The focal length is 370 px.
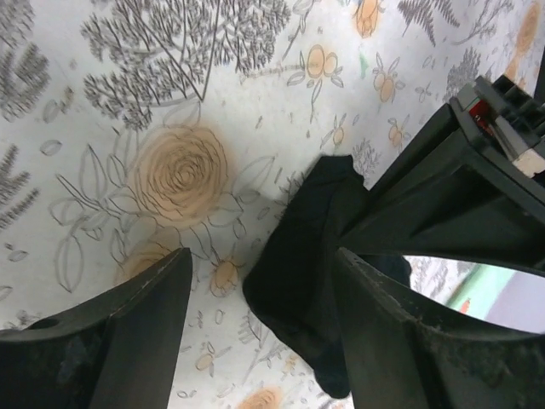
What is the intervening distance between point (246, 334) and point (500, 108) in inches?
6.08

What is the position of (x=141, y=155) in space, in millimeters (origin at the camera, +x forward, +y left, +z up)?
(123, 44, 17)

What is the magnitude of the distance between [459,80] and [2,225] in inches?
10.76

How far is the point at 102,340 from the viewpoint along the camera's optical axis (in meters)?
0.067

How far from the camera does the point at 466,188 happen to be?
0.498ft

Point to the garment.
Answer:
(265, 258)

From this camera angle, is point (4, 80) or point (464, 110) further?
point (464, 110)

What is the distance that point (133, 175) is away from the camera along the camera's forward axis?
0.407ft

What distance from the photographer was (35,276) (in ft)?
0.372

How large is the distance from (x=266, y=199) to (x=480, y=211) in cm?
9.0

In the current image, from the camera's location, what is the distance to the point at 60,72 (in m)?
0.100

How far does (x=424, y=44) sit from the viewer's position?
21.3cm

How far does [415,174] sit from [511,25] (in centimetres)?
21.1

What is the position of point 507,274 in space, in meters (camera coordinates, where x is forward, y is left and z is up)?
(0.545, -0.344, -0.103)

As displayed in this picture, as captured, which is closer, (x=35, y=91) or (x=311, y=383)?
(x=35, y=91)

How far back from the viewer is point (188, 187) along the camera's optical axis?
14.1cm

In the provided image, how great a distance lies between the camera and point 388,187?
0.177m

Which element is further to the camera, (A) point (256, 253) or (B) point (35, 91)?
(A) point (256, 253)
